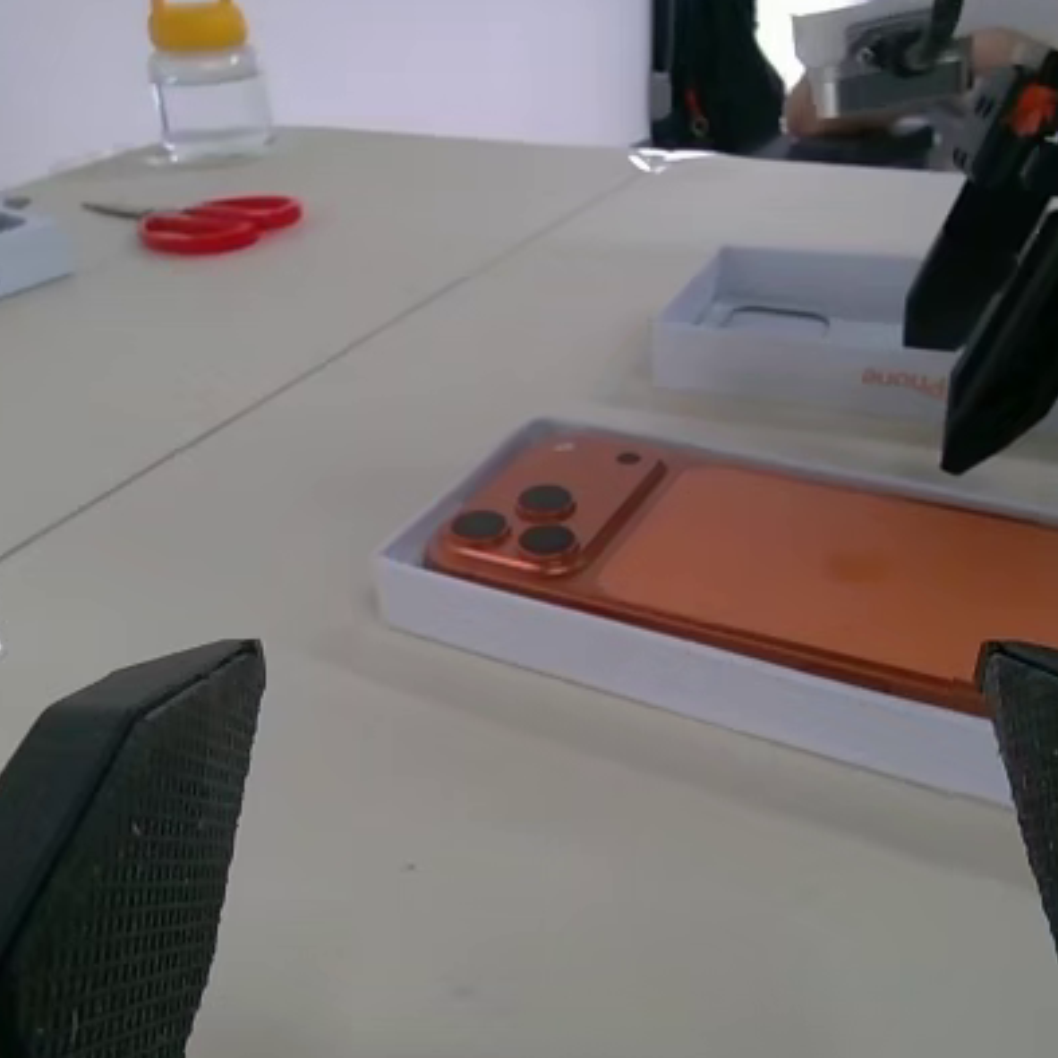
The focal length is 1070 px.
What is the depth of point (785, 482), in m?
0.279
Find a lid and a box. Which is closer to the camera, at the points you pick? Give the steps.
Lid: at (205, 25), depth ≈ 68.1 cm
Box: at (927, 745), depth ≈ 20.8 cm
Comparison: 20.8 < 68.1
Answer: box
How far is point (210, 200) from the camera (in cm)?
61.7
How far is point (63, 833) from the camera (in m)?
0.064
